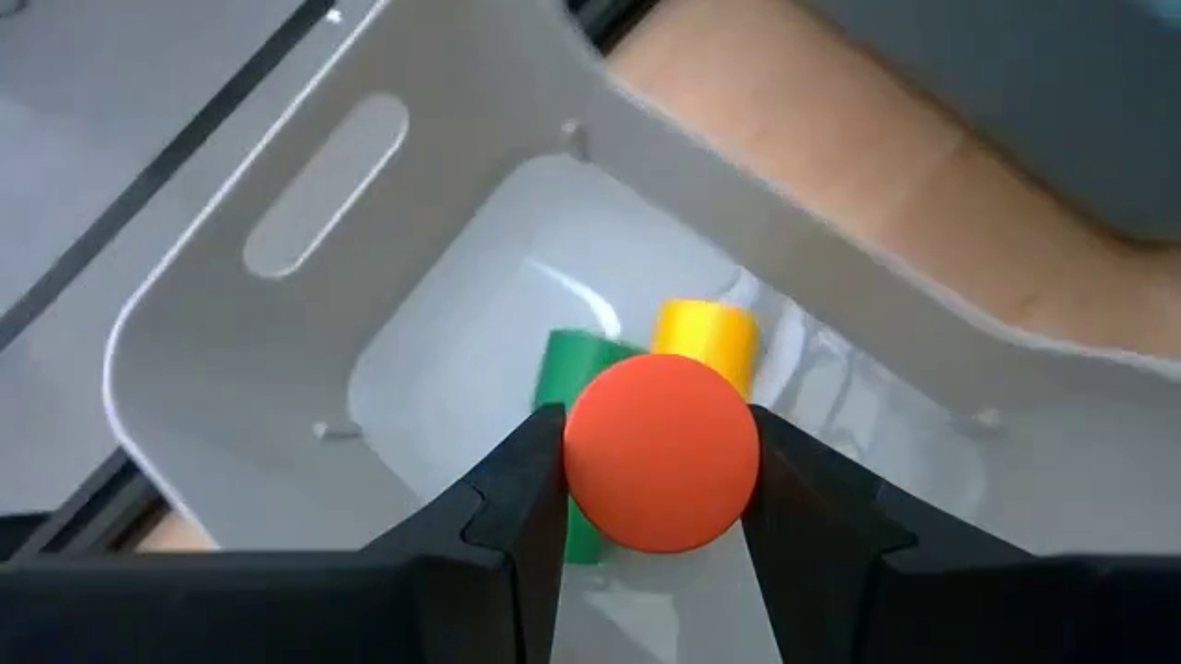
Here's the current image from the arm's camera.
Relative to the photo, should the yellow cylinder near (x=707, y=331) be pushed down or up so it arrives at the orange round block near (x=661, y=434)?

down

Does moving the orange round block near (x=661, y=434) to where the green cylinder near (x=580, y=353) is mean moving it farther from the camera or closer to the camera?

farther

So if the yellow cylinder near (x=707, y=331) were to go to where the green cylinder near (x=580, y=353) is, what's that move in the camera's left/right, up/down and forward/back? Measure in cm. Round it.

3 cm to the left; 1 cm down; 0 cm forward

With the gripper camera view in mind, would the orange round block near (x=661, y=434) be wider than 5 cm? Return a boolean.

false

